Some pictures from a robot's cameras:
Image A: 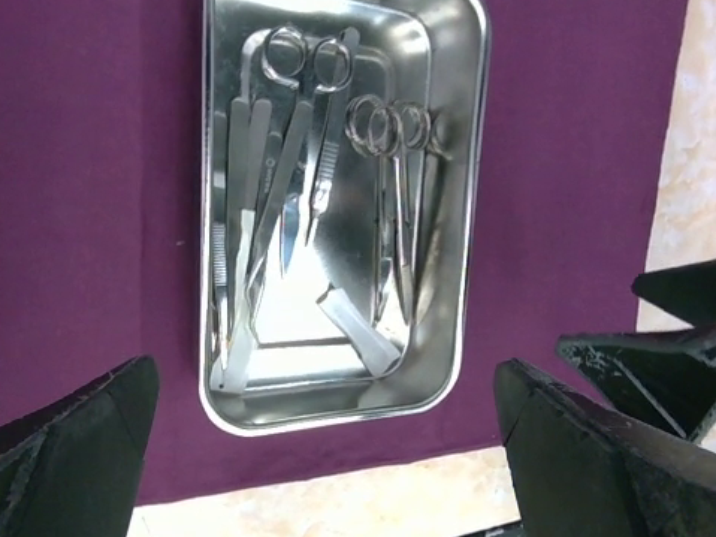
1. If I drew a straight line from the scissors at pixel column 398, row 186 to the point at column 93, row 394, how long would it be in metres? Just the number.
0.276
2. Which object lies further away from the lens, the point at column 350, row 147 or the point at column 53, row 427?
point at column 350, row 147
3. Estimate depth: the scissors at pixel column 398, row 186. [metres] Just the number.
0.365
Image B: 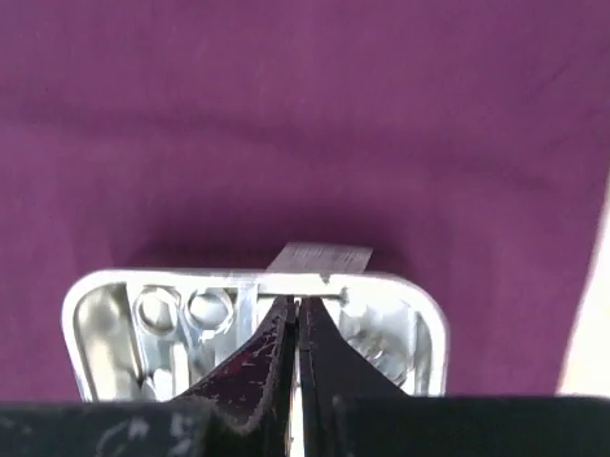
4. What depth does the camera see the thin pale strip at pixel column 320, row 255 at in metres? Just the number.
0.220
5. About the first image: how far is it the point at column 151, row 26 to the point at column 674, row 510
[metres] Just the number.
0.294
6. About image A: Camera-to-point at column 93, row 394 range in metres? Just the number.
0.111
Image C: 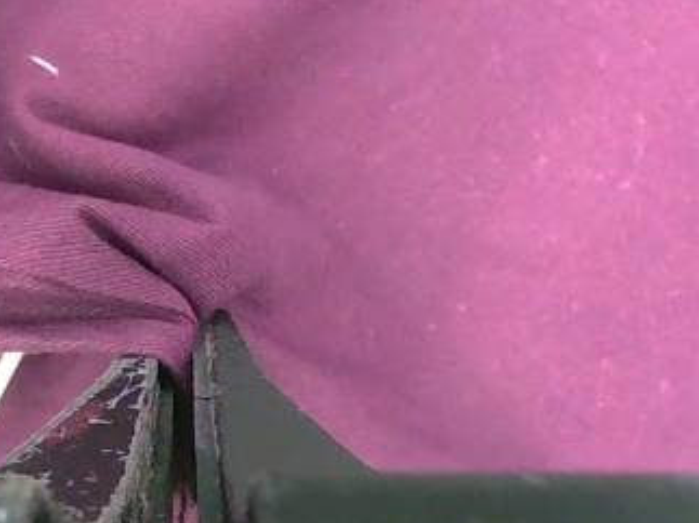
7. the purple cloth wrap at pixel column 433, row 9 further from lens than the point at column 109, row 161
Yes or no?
Yes
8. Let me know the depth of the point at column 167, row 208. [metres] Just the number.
0.163
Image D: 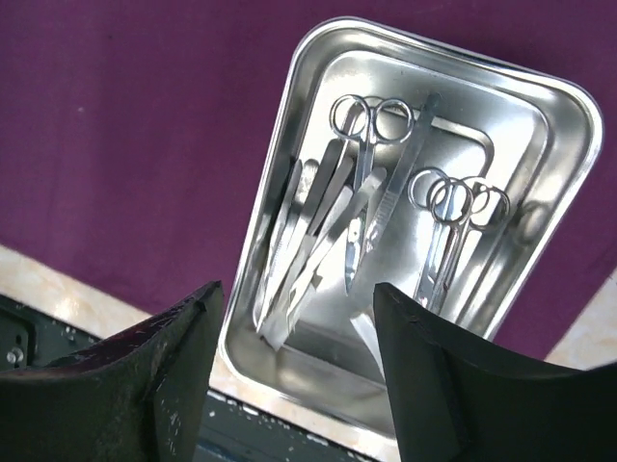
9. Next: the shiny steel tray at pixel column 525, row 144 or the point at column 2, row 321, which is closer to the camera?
shiny steel tray at pixel column 525, row 144
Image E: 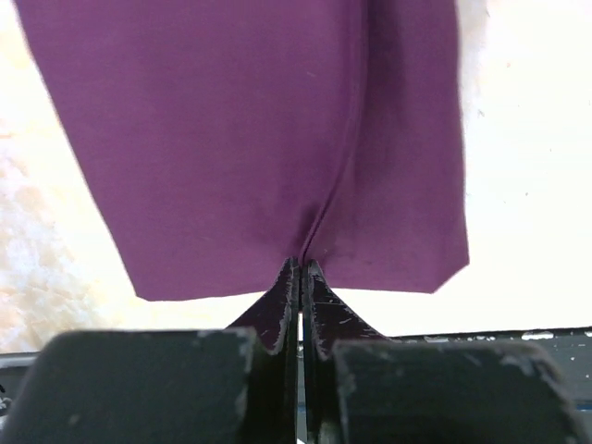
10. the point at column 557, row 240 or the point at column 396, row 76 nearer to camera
point at column 396, row 76
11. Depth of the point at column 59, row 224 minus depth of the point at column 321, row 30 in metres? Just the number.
0.130
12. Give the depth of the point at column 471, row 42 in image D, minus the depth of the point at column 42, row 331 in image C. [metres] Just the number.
0.077
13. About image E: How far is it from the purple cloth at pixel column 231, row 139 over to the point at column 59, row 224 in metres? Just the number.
0.191
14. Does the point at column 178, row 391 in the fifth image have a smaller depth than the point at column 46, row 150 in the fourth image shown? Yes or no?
Yes
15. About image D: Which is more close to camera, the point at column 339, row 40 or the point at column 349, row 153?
point at column 339, row 40
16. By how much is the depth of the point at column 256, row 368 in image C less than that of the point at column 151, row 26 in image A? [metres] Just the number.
0.170
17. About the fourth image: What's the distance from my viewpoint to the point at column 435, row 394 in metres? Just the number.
0.080
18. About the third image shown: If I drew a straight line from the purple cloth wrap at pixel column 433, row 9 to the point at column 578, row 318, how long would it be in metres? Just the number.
0.086
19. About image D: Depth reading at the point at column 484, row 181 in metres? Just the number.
0.235
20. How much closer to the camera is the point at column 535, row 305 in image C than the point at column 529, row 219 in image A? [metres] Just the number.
0.203
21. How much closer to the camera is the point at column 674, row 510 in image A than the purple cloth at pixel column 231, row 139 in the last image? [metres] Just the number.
0.099
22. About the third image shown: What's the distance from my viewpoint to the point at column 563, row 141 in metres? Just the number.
0.222
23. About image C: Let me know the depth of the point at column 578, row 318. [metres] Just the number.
0.227
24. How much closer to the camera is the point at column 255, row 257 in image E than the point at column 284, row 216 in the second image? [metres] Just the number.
0.031
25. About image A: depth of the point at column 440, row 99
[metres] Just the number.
0.364
